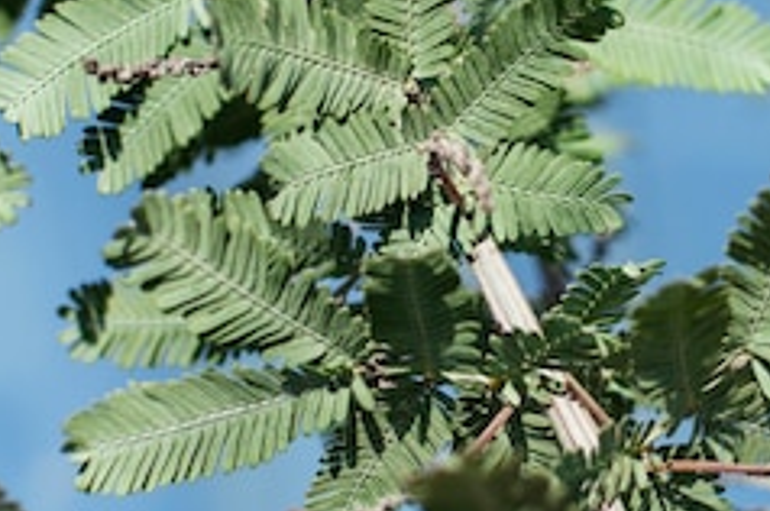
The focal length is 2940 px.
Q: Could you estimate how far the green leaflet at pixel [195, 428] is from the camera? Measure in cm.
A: 24.6
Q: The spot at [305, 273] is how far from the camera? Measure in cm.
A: 24.8
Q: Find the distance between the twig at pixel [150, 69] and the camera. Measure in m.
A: 0.251
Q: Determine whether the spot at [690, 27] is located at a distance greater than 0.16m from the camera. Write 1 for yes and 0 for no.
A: 1
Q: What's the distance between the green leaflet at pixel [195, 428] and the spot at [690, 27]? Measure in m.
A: 0.065
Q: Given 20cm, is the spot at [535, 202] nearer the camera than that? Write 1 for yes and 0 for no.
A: 0
